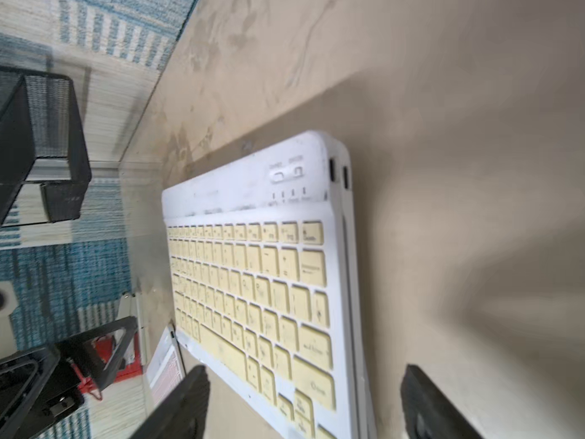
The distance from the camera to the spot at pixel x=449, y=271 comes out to 10.5 centimetres.
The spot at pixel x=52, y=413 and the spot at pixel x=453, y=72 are 41.2 centimetres apart.
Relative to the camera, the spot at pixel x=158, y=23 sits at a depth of 31.4 centimetres.
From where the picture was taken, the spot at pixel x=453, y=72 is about 9.9 centimetres away.
